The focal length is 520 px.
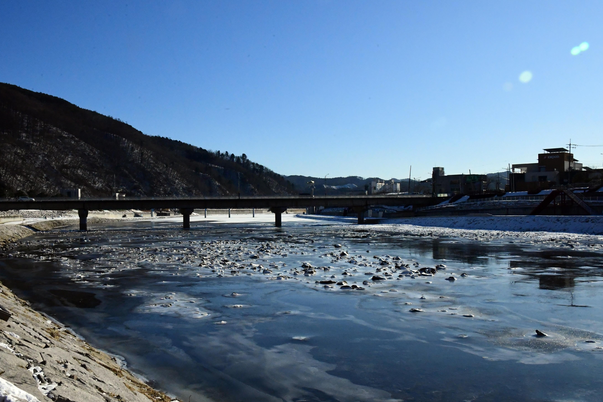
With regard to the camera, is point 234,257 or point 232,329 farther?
point 234,257

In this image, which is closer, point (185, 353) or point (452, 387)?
point (452, 387)

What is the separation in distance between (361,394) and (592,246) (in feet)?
132

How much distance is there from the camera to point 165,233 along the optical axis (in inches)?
2793

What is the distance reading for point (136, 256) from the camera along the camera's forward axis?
3571 centimetres

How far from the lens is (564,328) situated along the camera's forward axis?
535 inches

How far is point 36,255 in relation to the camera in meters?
37.2

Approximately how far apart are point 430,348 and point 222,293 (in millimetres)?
9685

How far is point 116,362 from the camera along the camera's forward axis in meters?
10.4

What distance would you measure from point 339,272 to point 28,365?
19809 mm

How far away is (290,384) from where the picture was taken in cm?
951

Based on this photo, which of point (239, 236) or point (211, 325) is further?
point (239, 236)

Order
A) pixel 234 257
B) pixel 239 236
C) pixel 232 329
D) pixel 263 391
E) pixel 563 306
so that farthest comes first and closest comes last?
pixel 239 236
pixel 234 257
pixel 563 306
pixel 232 329
pixel 263 391

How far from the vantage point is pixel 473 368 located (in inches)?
405

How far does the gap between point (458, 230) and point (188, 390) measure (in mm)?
69259

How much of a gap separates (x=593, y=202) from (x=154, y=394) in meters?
84.8

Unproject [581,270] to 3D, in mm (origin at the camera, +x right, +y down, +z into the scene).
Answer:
(13747, 3447, 26502)

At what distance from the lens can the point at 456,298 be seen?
59.2ft

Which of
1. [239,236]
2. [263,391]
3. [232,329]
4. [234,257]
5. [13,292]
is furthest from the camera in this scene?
[239,236]

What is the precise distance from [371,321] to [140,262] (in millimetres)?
20940

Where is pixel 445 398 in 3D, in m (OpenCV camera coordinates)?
(2.37, 3.27, 8.74)

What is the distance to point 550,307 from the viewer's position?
1661 cm

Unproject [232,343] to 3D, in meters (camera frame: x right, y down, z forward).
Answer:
(-1.67, 3.41, 12.34)
